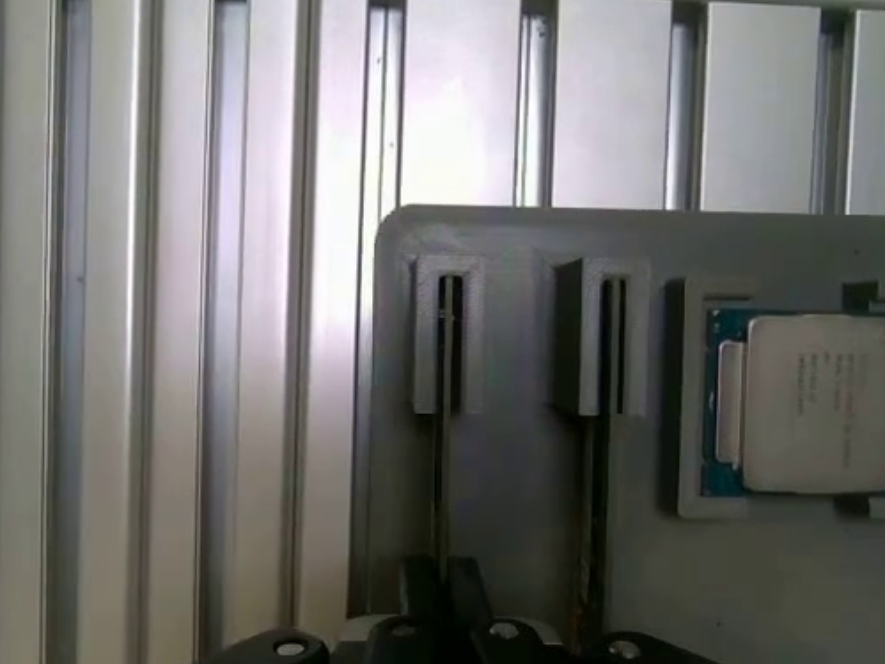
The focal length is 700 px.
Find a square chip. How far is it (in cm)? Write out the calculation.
Position in the image: (809, 393)
Edge pixels: (810, 494), (814, 315)
Size in the image = sqrt((814 - 810)**2 + (494 - 315)**2) = 179 px
Physical size ~ 4.3 cm
Distance from the camera = focal length * physical size / size in the image = 700 * 4.3 / 179 = 16.8 cm
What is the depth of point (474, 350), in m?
0.161
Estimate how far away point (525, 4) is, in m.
0.182
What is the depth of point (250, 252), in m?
0.180
